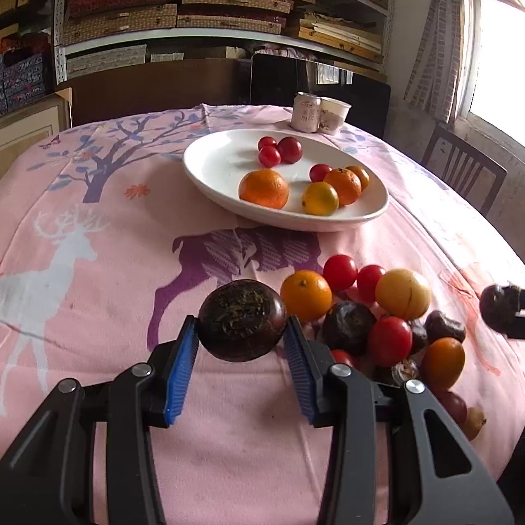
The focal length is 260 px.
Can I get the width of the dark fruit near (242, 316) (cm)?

4

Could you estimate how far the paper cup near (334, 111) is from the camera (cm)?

48

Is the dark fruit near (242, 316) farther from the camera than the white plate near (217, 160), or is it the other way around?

white plate

